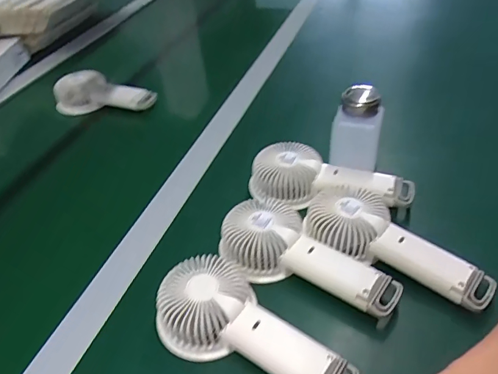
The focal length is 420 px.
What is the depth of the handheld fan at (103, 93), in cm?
70.1
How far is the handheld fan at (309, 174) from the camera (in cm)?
47.7
